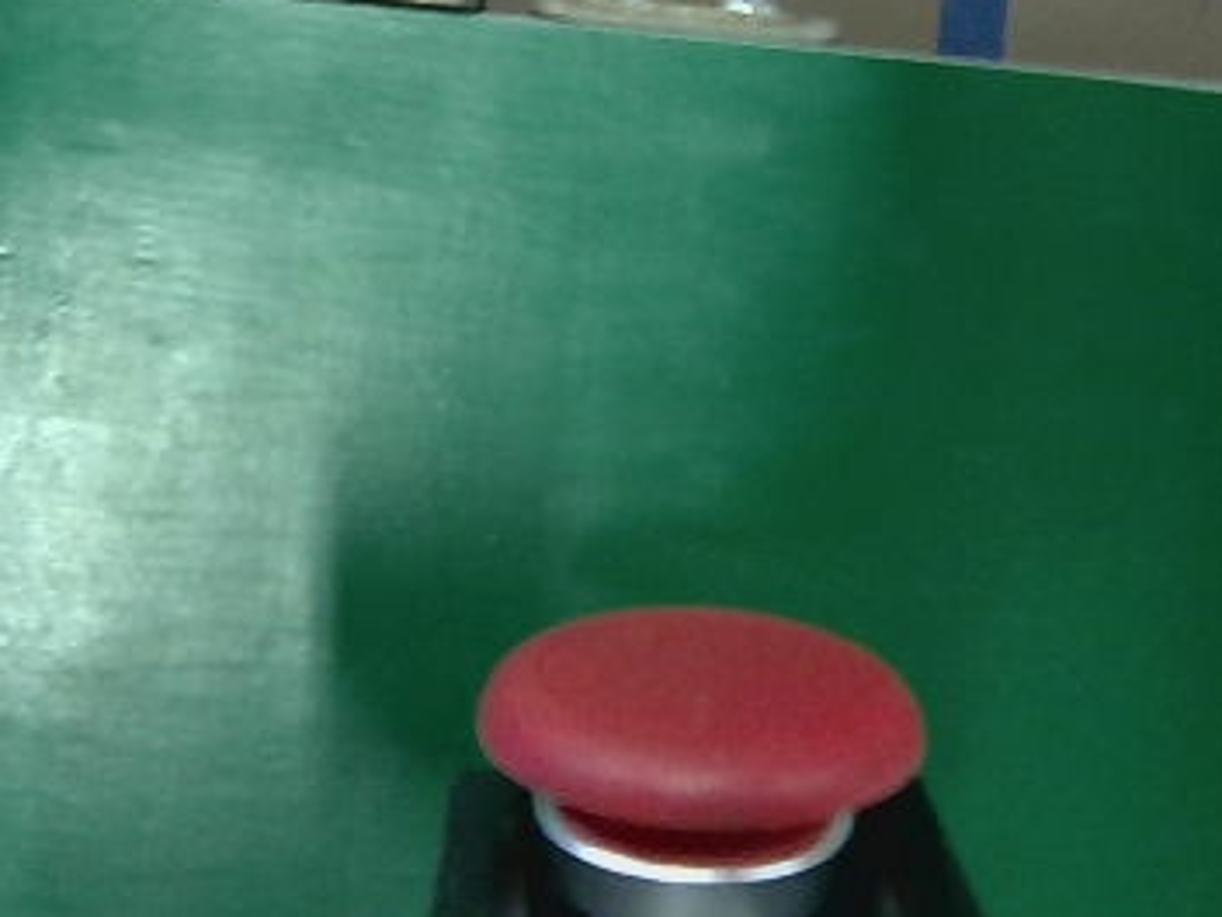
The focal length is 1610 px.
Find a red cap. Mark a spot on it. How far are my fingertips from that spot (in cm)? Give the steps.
Where the fingertips would meet: pixel (710, 869), depth ≈ 16.0 cm
Red cap: pixel (696, 734), depth ≈ 14.3 cm
Ahead = object depth - fingertip depth = 14.3 - 16.0 = -1.7 cm
Right of the fingertips ≈ -0.3 cm
Down from the fingertips ≈ -1.8 cm
Distance = √(ahead² + right² + down²) = √((-1.7)² + (-0.3)² + (-1.8)²) = 2.5 cm
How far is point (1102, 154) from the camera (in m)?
0.176
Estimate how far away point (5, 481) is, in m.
0.176
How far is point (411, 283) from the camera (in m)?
0.176
